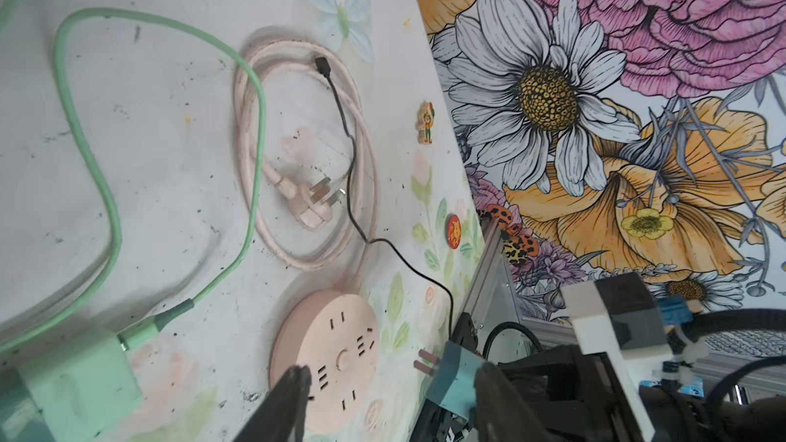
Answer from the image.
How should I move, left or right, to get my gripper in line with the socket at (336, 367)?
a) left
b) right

a

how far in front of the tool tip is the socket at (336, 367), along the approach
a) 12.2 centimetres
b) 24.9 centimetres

a

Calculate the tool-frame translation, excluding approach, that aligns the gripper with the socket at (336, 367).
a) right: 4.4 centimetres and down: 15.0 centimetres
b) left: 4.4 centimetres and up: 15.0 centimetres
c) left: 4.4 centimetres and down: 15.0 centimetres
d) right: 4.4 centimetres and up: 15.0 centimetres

c

